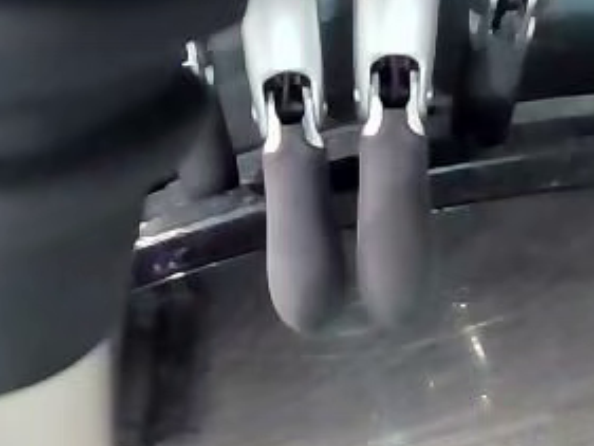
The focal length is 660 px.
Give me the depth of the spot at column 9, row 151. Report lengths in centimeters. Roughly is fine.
6 centimeters
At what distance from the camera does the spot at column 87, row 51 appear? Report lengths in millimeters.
57 millimeters
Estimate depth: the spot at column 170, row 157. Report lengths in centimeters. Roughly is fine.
7 centimeters
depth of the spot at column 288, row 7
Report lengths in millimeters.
133 millimeters
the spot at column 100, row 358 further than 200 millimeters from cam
no
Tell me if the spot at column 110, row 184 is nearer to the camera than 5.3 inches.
yes
